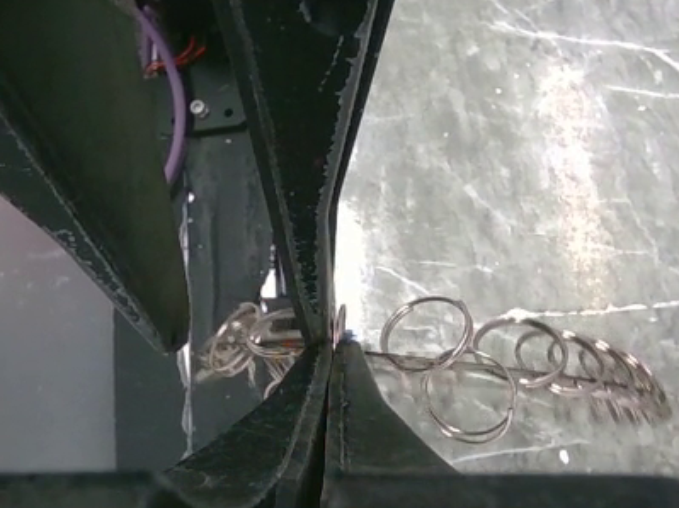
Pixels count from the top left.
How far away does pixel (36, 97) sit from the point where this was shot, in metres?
approximately 0.095 metres

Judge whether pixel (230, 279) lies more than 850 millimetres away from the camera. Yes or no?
no

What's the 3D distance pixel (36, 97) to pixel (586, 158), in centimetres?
approximately 38.1 centimetres

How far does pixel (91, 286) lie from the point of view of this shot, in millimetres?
approximately 476 millimetres

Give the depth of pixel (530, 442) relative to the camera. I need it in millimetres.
approximately 392 millimetres

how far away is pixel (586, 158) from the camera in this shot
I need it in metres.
approximately 0.418 metres

